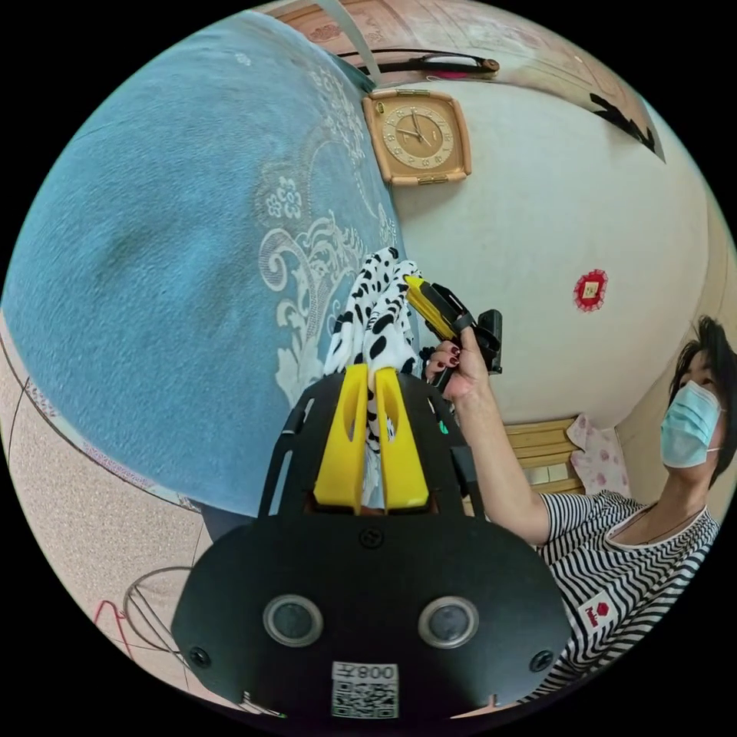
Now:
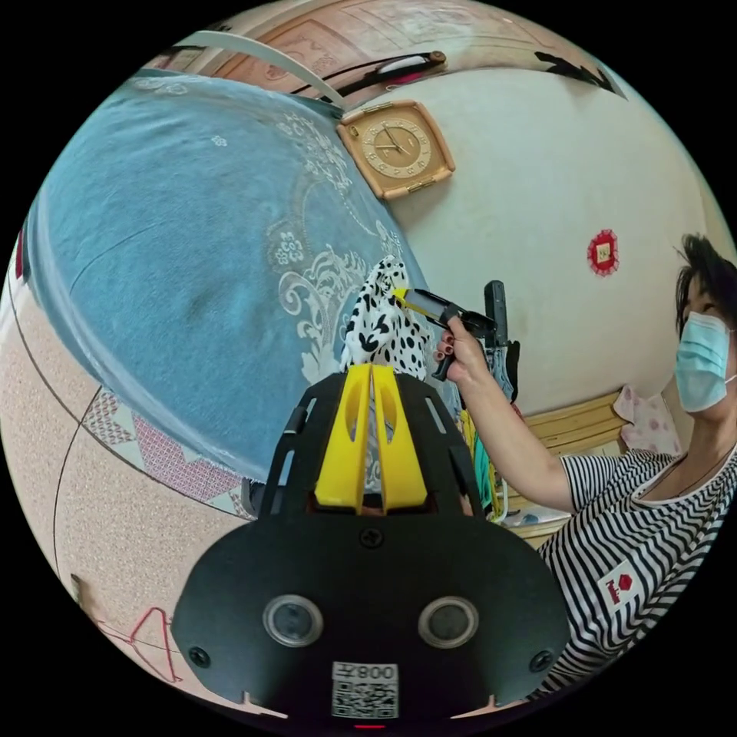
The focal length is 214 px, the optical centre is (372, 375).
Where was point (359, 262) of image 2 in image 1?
[357, 242]
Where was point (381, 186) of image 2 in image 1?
[392, 170]
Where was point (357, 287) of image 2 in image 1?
[352, 270]
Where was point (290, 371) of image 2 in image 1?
[259, 377]
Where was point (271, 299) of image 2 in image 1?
[246, 260]
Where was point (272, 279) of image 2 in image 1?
[254, 233]
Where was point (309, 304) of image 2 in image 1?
[297, 279]
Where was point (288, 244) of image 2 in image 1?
[285, 193]
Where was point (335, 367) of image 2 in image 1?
[318, 369]
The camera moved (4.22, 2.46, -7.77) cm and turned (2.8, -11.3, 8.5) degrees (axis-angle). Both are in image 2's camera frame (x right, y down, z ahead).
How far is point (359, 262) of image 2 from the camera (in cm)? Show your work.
Same point in image 1: (357, 242)
Lens distortion: too large to triangulate
Depth ~ 47.8 cm
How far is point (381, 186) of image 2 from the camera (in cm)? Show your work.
Same point in image 1: (392, 170)
Lens distortion: too large to triangulate
Depth ~ 76.6 cm
